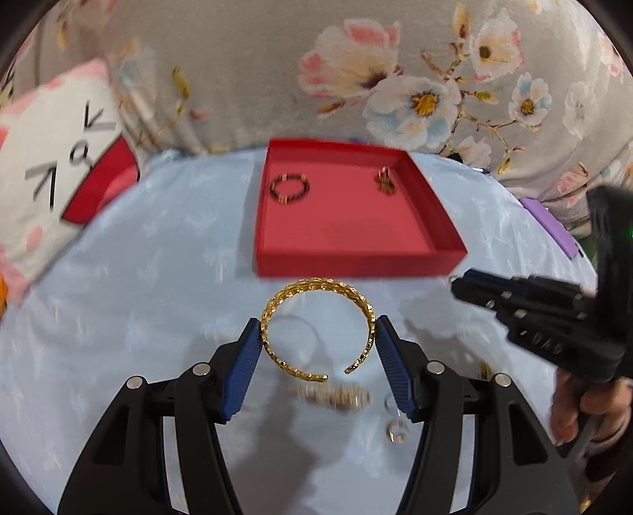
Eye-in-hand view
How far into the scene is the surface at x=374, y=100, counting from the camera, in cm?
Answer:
The surface at x=374, y=100 sits about 40.0 centimeters away.
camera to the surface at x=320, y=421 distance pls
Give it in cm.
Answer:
That's 16.1 centimeters.
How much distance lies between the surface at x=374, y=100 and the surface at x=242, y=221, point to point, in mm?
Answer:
Close to 349 millimeters.
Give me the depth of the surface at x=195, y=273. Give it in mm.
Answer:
I'd estimate 248 millimeters.
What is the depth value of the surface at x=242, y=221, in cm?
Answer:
It's 31.3 centimeters away.
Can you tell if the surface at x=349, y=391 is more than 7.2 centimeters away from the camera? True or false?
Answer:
true
